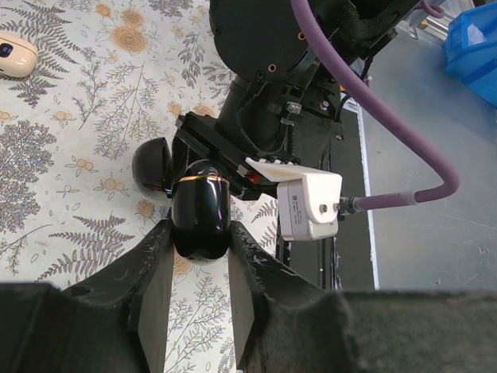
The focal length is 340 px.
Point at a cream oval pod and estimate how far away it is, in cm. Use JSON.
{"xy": [8, 54], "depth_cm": 34.9}
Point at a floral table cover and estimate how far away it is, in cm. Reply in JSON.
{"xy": [5, 202], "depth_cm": 31.0}
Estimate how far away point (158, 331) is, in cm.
9.1
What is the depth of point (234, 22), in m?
0.191
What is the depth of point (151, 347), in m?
0.079
